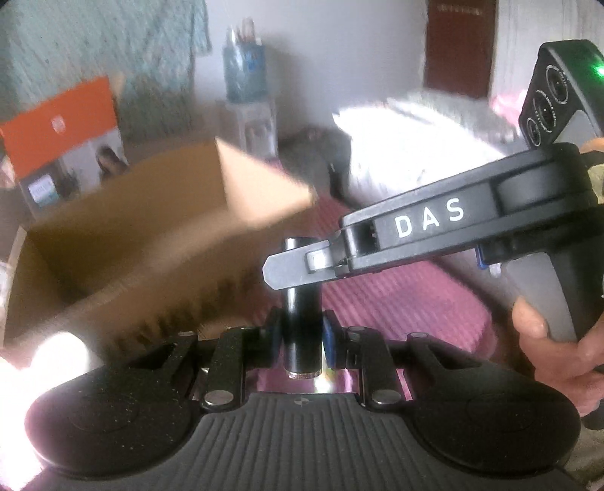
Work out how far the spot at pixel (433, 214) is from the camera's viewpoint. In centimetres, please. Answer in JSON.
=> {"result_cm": 7.0}
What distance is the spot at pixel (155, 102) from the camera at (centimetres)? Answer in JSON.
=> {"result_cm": 127.1}
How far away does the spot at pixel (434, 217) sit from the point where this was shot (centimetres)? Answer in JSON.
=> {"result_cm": 7.0}
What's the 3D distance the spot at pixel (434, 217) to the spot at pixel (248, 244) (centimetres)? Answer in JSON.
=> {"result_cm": 16.6}
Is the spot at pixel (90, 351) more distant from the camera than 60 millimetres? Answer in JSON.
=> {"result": true}
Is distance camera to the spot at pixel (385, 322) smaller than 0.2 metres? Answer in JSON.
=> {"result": false}
